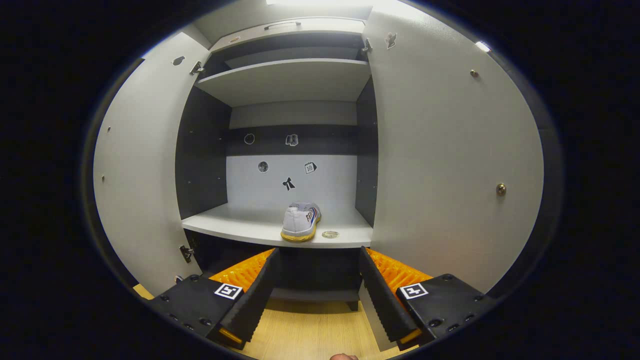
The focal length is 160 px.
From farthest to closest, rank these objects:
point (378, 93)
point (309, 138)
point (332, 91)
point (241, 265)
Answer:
point (309, 138), point (332, 91), point (378, 93), point (241, 265)

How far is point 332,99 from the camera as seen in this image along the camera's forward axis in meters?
0.491

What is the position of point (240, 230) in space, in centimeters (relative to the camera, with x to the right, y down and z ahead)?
(-18.1, 11.7, 30.8)

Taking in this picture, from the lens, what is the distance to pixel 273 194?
0.542 metres

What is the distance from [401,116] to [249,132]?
50.9 centimetres

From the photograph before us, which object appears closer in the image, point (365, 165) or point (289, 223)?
point (289, 223)

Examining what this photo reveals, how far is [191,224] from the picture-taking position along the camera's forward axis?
28.5 centimetres

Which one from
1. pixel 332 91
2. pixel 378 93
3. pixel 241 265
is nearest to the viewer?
pixel 241 265

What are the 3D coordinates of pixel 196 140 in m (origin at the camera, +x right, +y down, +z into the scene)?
(-0.357, -0.140, 0.337)

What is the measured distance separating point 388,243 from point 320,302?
261 millimetres

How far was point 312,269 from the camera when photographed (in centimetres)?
41.2

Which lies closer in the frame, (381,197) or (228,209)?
(381,197)

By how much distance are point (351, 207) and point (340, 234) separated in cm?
23.5

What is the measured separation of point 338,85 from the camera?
0.383 metres

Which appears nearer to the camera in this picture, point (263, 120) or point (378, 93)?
point (378, 93)

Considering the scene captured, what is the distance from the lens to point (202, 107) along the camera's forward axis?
0.325 metres

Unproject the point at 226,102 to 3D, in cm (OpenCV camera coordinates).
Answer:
(-34.9, -33.6, 43.5)

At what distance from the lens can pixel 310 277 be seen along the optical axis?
37.8cm

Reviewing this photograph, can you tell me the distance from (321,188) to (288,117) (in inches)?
12.14

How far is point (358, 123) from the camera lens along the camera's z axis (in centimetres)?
48.3

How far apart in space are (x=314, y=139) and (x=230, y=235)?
1.356 ft

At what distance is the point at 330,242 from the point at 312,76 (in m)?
0.455

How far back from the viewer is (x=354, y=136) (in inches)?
20.46
